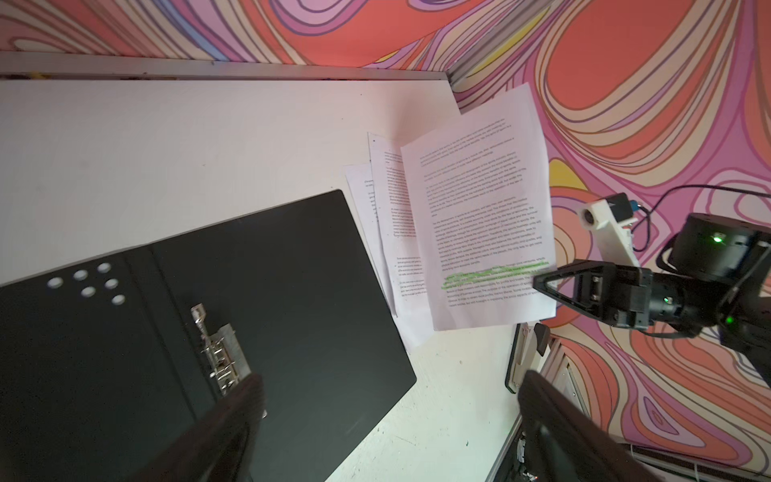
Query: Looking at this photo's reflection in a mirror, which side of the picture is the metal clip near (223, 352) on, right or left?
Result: right
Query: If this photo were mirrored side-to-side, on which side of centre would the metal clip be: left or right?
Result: right
